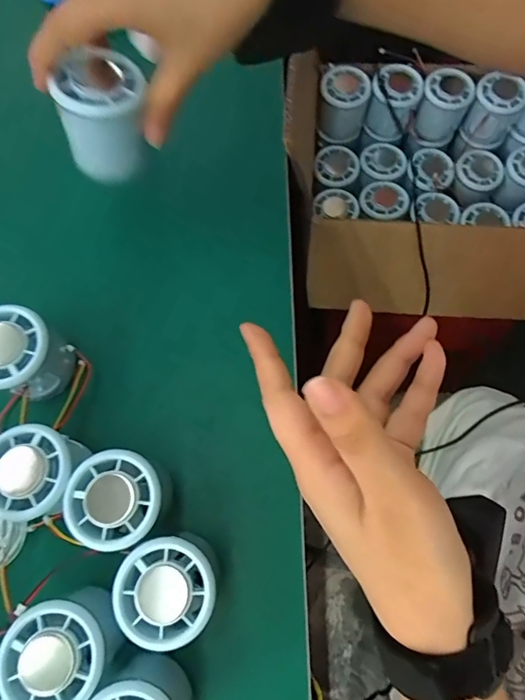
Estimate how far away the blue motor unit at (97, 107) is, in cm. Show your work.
Edge pixels: (97, 47), (97, 182)
Actual span ≈ 8.7 cm
Span in the image = 182 - 47 = 135 px
Focal length ≈ 460 px
Distance = focal length * actual span / span in the image = 460 * 8.7 / 135 = 29.6 cm
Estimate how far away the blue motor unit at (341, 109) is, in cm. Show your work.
Edge pixels: (347, 65), (342, 144)
Actual span ≈ 9.7 cm
Span in the image = sqrt((347 - 342)^2 + (144 - 65)^2) = 79 px
Distance = focal length * actual span / span in the image = 460 * 9.7 / 79 = 56.5 cm
